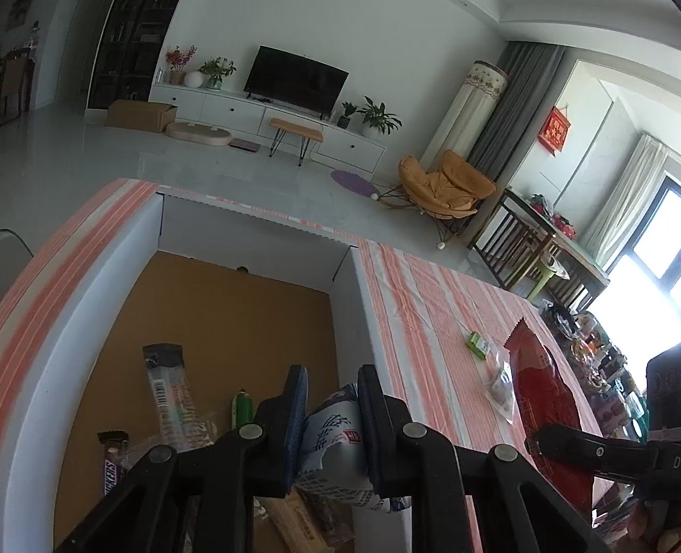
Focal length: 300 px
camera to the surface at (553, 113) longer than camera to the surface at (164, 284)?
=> yes
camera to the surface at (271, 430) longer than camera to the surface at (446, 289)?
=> no
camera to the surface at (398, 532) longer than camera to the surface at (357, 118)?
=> no
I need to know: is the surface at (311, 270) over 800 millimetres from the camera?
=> no
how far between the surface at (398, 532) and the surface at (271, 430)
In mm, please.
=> roughly 200 millimetres
